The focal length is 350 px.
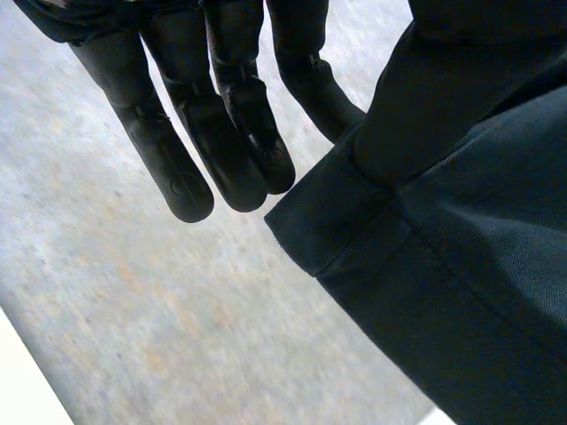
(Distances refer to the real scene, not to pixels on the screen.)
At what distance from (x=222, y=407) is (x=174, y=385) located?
0.331ft

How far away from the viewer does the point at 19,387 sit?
23.65 inches

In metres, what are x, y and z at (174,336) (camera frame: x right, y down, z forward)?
(-0.217, 0.237, 0.680)

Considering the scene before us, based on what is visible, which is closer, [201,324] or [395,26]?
[201,324]

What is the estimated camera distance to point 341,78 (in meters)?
0.830

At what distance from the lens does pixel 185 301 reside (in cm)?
69.6

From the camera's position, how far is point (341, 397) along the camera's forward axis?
678mm

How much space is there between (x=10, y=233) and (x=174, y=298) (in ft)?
1.189

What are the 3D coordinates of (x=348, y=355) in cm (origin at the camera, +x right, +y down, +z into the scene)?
(12.9, 28.1, 69.6)

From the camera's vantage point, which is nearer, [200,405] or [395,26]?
[200,405]

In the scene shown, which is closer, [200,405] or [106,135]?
[200,405]

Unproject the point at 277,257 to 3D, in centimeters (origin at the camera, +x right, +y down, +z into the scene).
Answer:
(-1.4, 8.7, 72.8)

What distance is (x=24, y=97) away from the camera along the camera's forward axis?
2.515 ft

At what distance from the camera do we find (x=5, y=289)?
0.679 m

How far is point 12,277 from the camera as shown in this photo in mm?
684

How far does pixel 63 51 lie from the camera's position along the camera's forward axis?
31.33 inches

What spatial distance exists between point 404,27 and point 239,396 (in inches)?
36.88

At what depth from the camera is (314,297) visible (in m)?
0.716

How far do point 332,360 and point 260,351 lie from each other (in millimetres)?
146

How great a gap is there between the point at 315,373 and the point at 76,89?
804 millimetres

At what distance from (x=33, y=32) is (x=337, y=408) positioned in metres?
1.063
